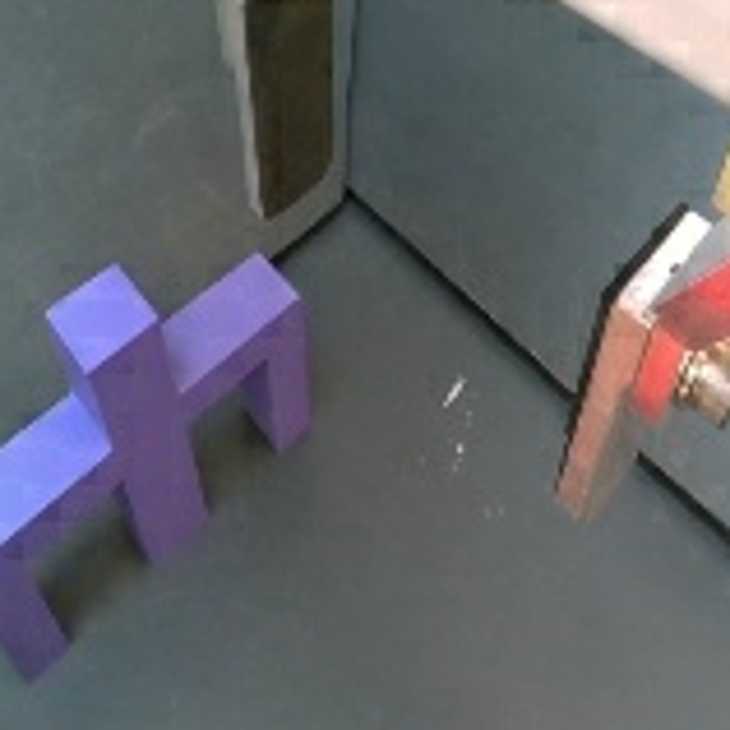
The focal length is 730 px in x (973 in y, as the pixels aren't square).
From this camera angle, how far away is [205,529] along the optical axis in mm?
337

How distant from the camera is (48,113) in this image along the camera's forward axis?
361mm

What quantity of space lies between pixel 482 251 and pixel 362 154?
95 millimetres

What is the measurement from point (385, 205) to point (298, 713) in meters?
0.235

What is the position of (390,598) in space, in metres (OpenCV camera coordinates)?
(0.011, 0.078, 0.317)

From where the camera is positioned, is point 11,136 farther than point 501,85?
No

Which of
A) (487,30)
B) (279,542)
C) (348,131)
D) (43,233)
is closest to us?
(279,542)

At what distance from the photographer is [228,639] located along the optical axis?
308 millimetres

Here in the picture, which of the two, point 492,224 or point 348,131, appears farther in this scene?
point 348,131

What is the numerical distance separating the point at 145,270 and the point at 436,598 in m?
0.196

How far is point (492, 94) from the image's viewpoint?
405 millimetres

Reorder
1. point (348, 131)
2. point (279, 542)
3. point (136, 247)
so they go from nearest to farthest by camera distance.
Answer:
1. point (279, 542)
2. point (136, 247)
3. point (348, 131)

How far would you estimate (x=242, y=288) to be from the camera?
0.321 metres

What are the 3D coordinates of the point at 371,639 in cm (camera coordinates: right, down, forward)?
(0.3, 8.9, 30.6)

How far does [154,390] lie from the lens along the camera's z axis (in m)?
0.279

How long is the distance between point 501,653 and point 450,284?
0.173m

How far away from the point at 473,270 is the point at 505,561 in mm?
131

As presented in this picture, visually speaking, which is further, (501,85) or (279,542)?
(501,85)

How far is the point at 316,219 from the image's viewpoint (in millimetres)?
437

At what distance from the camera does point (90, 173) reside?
1.213 feet

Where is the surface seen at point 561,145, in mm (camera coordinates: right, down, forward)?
(102, -85, 381)

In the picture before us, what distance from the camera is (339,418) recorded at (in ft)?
1.215

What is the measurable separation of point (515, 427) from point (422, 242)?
0.104m
